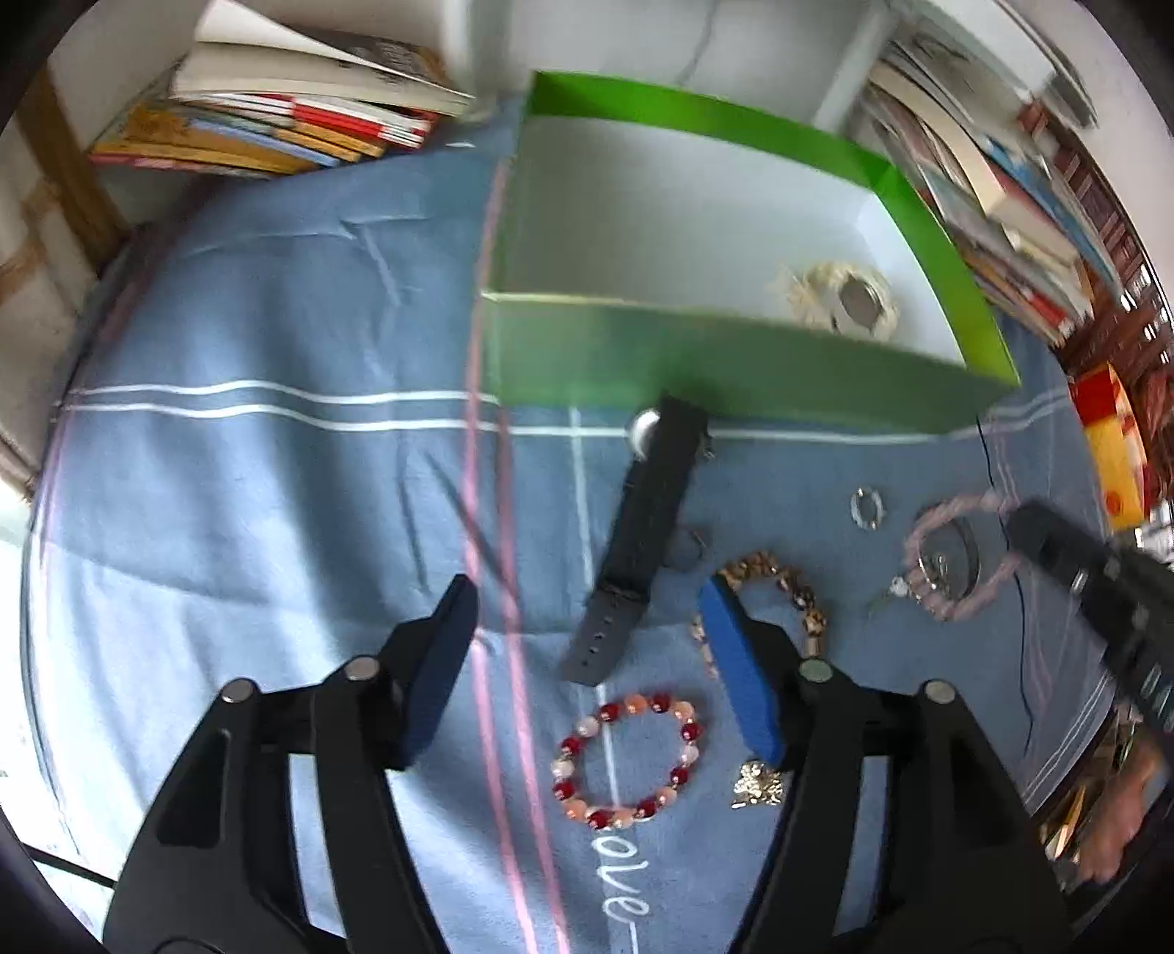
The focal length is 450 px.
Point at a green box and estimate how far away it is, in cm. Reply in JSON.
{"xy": [733, 369], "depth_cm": 16.3}
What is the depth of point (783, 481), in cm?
19.7
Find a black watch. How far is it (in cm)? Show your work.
Position in the image: (649, 528)
Opposite edges: (584, 685), (686, 401)
Size in the image = √((686 - 584)² + (685 - 401)²) = 302 px
Real size ≈ 10.9 cm
Depth = focal length · real size / size in the image = 450 · 10.9 / 302 = 16.2 cm
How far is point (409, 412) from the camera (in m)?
0.184
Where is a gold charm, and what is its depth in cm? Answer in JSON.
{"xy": [756, 786], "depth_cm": 13.2}
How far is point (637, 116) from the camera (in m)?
0.224
